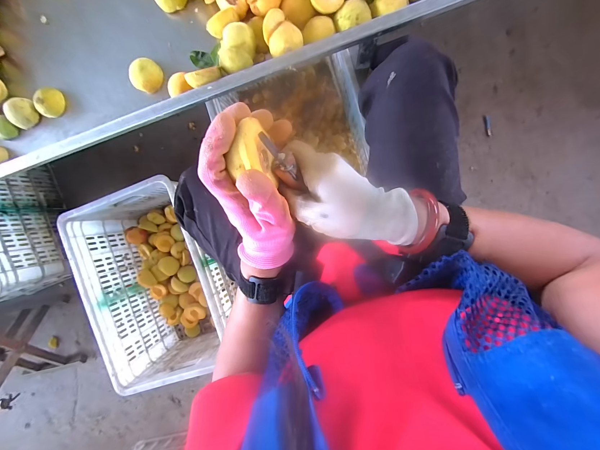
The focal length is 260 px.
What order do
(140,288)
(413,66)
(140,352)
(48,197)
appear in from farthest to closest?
(48,197) → (140,288) → (140,352) → (413,66)

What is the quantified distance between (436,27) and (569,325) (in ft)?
3.080

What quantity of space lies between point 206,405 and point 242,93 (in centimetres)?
90.7

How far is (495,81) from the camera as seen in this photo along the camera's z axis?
79.5 cm

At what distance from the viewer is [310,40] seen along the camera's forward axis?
454 mm

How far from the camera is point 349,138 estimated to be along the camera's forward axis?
0.800 meters

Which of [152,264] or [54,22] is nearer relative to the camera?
[54,22]

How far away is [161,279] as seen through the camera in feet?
2.956

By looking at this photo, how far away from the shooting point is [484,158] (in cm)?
81.2

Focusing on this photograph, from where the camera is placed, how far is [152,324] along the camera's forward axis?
35.21 inches

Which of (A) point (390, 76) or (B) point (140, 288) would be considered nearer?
(A) point (390, 76)

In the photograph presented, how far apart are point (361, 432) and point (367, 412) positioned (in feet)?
0.051

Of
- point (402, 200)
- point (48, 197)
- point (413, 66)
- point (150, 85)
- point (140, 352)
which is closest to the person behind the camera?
point (402, 200)

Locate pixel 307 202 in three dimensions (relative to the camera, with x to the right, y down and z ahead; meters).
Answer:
(0.007, -0.020, 0.235)

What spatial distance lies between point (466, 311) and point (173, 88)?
0.568 metres

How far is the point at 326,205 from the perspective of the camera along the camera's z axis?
0.230 m

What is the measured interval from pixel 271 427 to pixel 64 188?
1.301 meters

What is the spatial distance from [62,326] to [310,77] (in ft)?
4.477

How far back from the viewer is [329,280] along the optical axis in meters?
0.363

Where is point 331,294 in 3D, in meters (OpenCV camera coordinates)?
(0.037, 0.082, 0.303)

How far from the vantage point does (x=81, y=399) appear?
42.41 inches

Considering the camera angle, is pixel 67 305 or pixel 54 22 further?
pixel 67 305

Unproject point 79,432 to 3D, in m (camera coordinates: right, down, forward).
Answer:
(-0.925, 0.869, 1.079)
